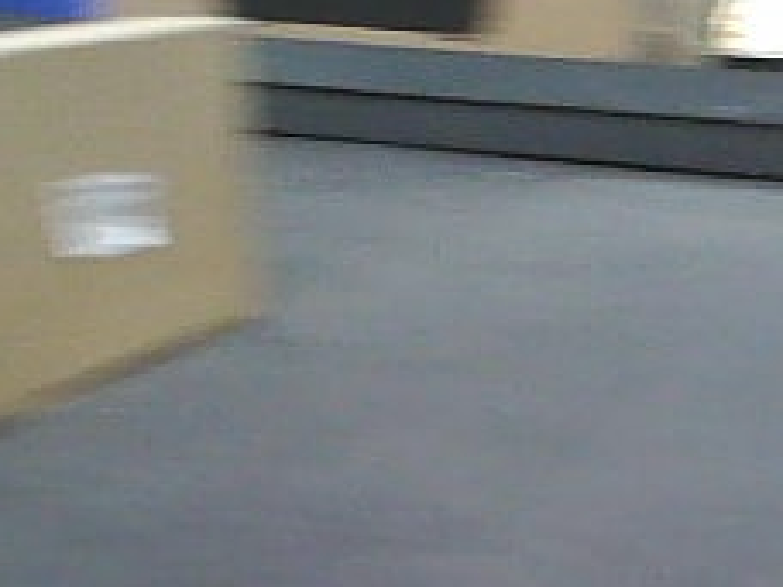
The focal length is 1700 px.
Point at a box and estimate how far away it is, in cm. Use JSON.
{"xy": [36, 187], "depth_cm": 65.7}
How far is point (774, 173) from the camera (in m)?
1.193
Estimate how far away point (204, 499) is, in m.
0.609
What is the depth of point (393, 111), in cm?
130.7
